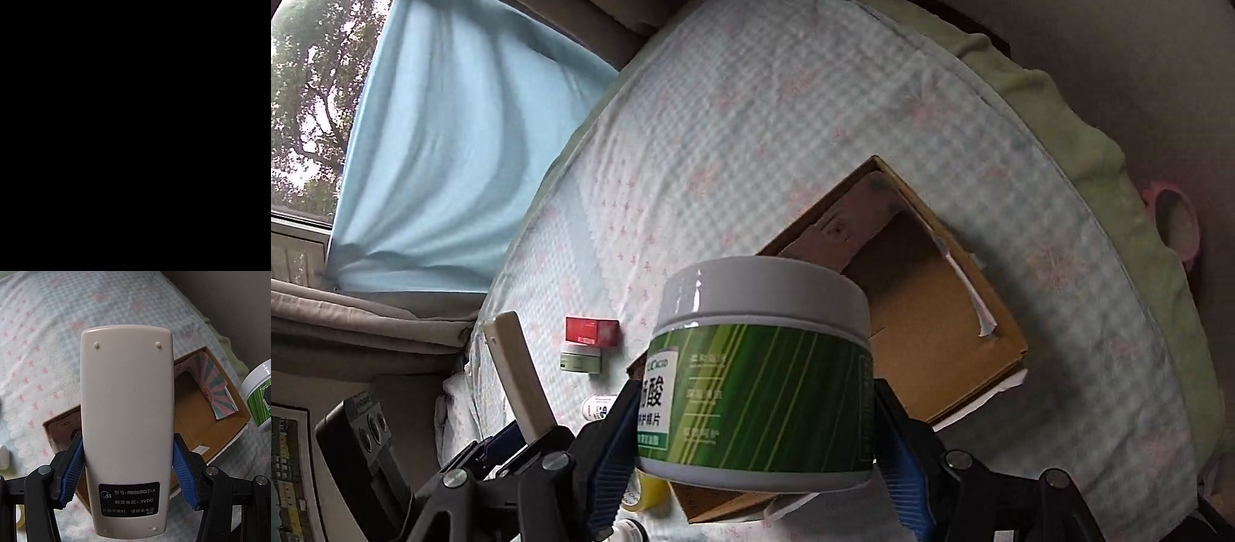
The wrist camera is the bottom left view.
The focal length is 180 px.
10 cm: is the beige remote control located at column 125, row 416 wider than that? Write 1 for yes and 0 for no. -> 0
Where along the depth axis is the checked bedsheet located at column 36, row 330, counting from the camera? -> Roughly 36.8 cm
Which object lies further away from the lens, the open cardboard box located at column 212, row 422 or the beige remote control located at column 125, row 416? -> The open cardboard box
